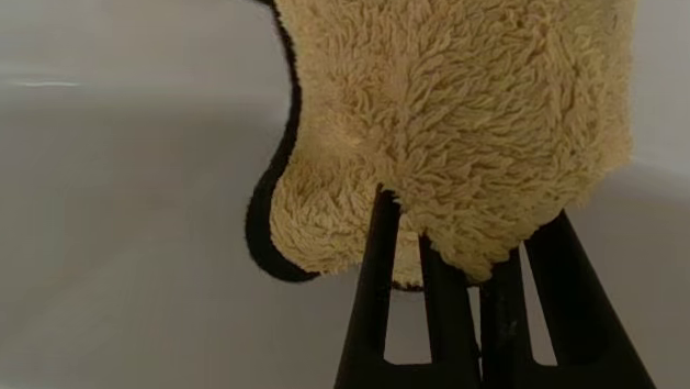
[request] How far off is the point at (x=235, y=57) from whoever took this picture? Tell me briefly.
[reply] 26.0 cm.
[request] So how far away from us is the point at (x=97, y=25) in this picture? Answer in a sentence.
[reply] The camera is 26.2 cm from the point at (x=97, y=25).
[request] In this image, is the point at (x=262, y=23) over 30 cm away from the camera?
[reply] No.
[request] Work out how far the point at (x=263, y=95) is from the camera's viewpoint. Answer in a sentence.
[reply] I'd say 26.2 cm.
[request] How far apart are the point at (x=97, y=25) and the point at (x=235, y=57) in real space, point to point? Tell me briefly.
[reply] Looks like 5.1 cm.
